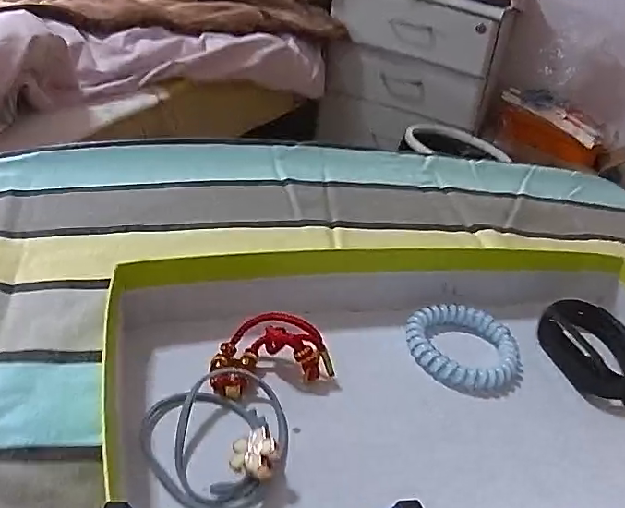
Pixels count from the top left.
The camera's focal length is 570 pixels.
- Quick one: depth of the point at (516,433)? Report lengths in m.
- 0.215 m
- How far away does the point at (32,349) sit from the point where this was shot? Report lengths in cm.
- 21.6 cm
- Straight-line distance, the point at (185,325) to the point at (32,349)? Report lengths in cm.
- 6.7 cm
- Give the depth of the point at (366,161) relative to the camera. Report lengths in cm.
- 41.7 cm
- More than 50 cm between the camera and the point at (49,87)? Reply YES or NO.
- YES
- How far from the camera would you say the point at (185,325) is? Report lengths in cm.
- 24.0 cm
